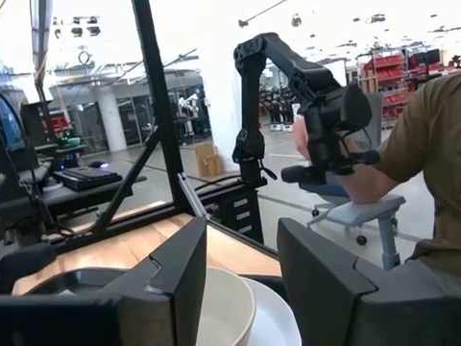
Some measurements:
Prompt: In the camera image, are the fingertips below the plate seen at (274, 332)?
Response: no

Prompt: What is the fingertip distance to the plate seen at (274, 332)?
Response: 0.291 m

